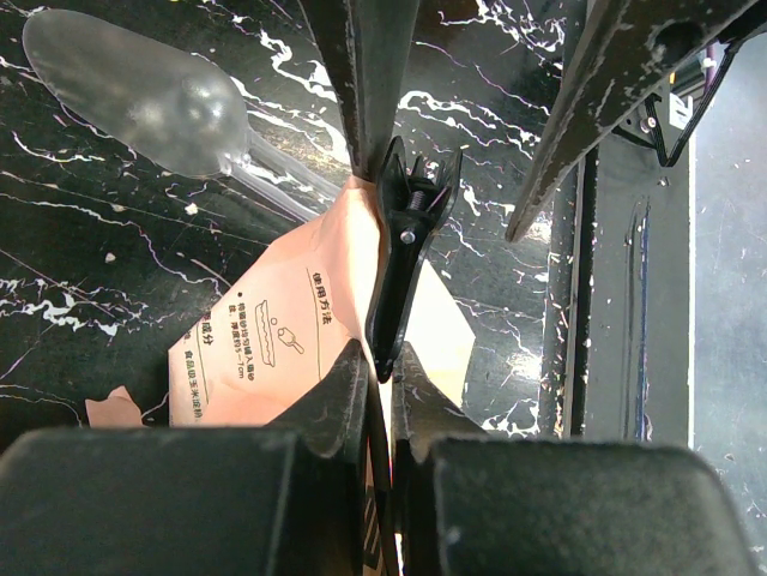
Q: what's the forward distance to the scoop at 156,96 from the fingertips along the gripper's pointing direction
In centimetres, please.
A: Close to 16.4 centimetres.
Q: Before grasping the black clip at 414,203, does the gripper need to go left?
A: no
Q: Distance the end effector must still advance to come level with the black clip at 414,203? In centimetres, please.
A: 3.4 centimetres more.
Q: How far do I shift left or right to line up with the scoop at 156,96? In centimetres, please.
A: Something like 12.5 centimetres left.
